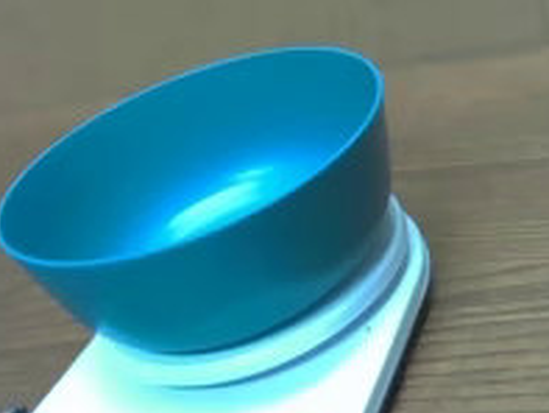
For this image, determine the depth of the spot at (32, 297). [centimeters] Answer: 56.3 centimeters
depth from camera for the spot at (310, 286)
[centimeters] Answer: 36.7 centimeters
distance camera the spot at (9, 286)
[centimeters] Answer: 58.2 centimeters
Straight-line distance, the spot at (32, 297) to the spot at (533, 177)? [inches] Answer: 11.5 inches
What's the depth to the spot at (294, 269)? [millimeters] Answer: 356 millimeters
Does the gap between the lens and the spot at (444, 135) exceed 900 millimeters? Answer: no
